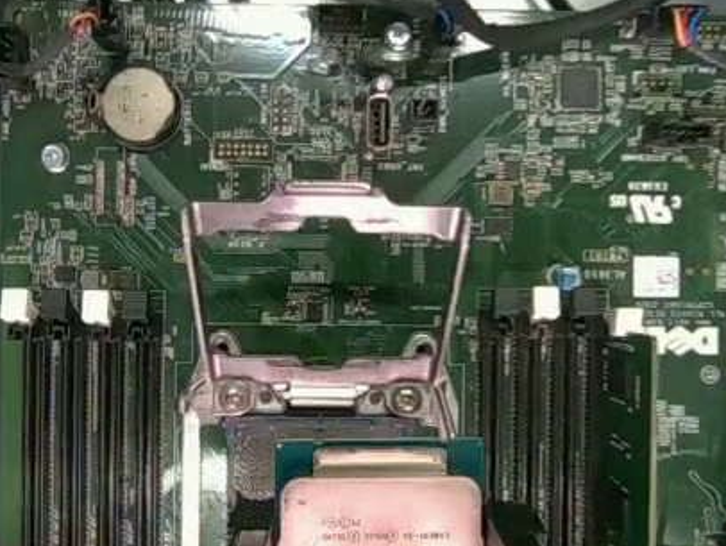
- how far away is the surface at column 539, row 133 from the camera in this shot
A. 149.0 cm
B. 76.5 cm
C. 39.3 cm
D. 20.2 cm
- D.
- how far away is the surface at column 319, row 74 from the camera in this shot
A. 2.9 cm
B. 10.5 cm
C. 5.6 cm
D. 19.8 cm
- D.
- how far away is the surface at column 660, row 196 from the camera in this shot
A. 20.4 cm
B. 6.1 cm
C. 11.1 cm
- A.
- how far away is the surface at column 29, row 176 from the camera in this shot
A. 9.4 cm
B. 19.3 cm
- B.
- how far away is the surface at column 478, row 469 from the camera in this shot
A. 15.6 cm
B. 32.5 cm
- A.
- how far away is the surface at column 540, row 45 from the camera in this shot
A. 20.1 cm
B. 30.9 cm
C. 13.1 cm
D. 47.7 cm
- A.
